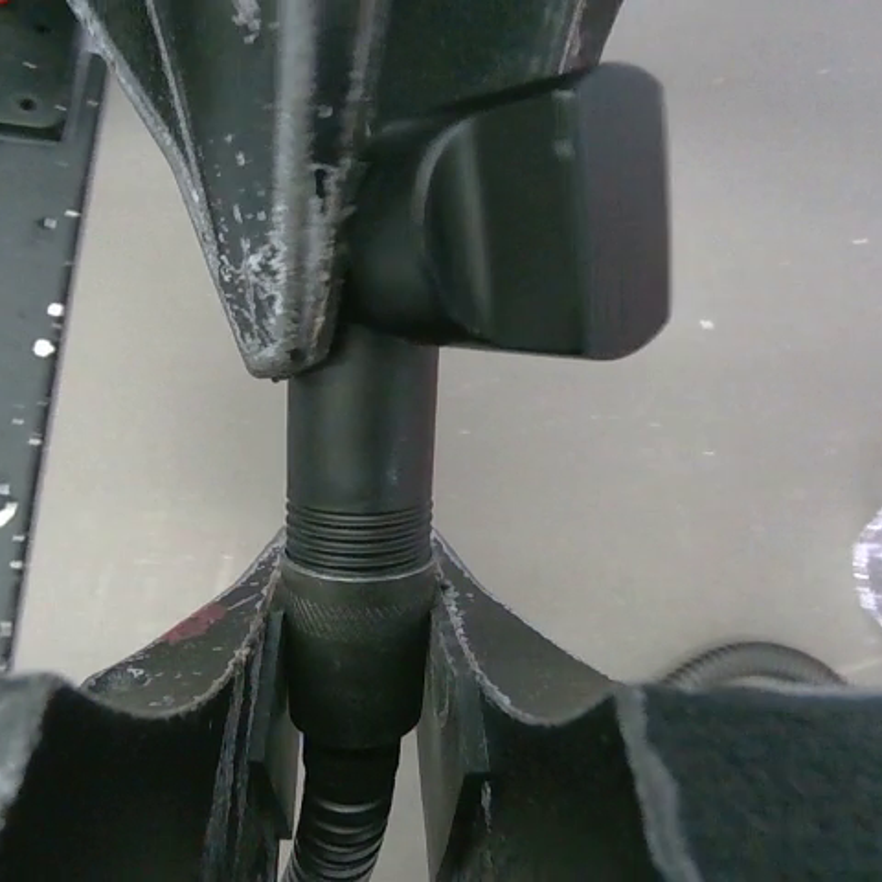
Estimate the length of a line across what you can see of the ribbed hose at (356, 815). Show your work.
Physical span ≈ 1.3 cm
Endpoints: (303, 807), (386, 821)
Span in pixels = √((386 - 303)² + (821 - 807)²) = 84 px
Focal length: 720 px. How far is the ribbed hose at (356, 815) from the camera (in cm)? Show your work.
Distance from the camera = focal length × physical span / span in pixels = 720 × 1.3 / 84 = 11.1 cm
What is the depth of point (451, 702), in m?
0.09
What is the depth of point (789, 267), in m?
0.35
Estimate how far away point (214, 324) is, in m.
0.30
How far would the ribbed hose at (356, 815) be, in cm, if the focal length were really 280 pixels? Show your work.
Distance from the camera = focal length × physical span / span in pixels = 280 × 1.3 / 84 = 4.3 cm
